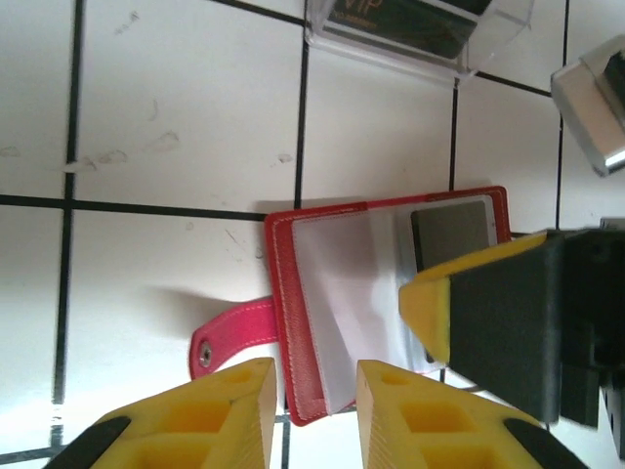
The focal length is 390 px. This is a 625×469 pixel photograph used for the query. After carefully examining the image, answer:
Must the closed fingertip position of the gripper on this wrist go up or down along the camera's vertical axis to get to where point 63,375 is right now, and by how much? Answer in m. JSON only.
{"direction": "down", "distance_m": 0.022}

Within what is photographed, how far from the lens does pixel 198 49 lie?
6.89 inches

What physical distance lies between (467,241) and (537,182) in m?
0.09

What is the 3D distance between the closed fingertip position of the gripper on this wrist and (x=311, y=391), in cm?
10.9

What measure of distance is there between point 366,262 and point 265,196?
0.06 meters

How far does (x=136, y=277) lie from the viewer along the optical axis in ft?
0.55

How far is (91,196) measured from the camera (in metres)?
0.16

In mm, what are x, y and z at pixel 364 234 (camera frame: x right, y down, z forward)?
(29, -2, 206)

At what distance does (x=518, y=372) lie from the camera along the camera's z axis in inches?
5.05

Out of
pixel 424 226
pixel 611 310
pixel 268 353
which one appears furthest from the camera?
pixel 424 226

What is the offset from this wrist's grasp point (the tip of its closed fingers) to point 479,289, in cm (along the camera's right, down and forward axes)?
(5.8, -1.6, 4.1)

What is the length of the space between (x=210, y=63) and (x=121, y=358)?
0.14 meters

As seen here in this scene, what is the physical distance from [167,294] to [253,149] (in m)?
0.08

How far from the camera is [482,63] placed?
24.4cm

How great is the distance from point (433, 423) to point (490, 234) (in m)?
0.19

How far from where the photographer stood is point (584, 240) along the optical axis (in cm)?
12.2

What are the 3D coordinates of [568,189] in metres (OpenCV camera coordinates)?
(0.188, -0.035, 0.279)

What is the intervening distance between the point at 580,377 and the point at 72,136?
0.21 m

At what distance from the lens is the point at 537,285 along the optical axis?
0.404ft

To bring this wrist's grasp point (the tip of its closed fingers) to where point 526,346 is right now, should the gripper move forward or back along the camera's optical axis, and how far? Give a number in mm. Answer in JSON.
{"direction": "forward", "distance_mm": 32}

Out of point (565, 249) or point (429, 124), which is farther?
point (429, 124)

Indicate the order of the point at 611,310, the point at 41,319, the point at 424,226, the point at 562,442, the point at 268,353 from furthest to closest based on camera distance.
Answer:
the point at 562,442
the point at 424,226
the point at 268,353
the point at 41,319
the point at 611,310

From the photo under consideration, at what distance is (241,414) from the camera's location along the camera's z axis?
2.57 inches

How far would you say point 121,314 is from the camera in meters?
0.16

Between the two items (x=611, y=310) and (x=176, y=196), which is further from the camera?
(x=176, y=196)

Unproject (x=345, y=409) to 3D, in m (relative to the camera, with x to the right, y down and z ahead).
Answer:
(0.019, 0.093, 0.207)

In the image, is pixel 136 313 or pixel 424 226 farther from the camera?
pixel 424 226
